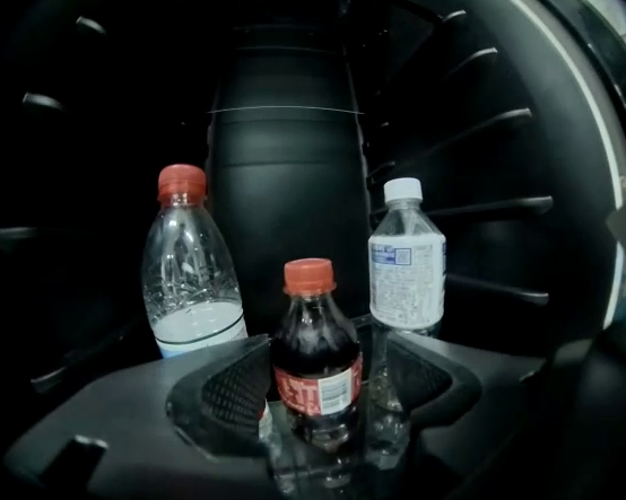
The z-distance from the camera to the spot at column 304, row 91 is 27.1cm.
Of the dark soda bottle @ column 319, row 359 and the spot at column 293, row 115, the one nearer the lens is the dark soda bottle @ column 319, row 359.
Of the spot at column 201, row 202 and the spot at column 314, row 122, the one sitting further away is the spot at column 314, row 122.
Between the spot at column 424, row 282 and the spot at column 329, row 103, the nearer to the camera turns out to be the spot at column 424, row 282.
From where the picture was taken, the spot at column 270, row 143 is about 27.4cm away.
